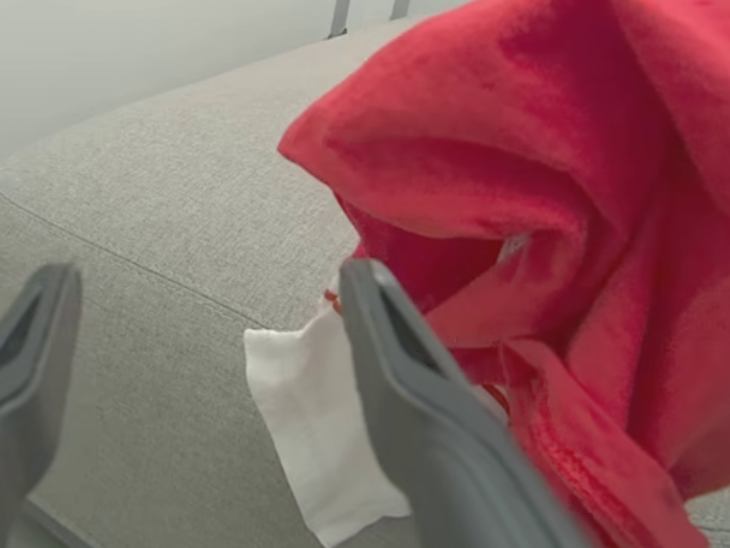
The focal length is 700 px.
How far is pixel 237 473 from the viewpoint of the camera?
0.364 m

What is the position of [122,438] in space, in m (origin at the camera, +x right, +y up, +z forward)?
(-0.143, -0.099, 0.395)

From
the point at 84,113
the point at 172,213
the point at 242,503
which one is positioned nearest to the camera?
the point at 242,503

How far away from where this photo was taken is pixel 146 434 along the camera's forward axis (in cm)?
38.5

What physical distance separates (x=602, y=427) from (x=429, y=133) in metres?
0.075

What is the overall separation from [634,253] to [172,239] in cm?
28.6

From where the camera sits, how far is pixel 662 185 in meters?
0.157

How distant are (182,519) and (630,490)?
29.8 cm

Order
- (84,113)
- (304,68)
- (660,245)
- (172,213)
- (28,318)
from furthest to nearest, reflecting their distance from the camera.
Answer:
(84,113)
(304,68)
(172,213)
(660,245)
(28,318)

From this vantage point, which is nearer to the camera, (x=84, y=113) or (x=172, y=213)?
(x=172, y=213)

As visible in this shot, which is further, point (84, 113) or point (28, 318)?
point (84, 113)

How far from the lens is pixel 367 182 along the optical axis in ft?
0.588

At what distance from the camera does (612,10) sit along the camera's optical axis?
0.452ft

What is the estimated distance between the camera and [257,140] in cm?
49.0

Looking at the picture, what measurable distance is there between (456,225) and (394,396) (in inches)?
3.66

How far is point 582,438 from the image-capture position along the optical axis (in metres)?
0.164

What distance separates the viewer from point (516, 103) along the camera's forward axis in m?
0.150

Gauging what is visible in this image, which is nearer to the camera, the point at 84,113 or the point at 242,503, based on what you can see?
the point at 242,503

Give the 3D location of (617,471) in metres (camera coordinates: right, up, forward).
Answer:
(0.054, -0.043, 0.164)

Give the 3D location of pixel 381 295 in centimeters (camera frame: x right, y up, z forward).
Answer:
(0.2, -0.3, 9.5)

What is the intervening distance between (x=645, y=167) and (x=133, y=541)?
39.5 centimetres

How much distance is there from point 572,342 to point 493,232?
0.107 ft

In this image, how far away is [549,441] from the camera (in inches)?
6.57
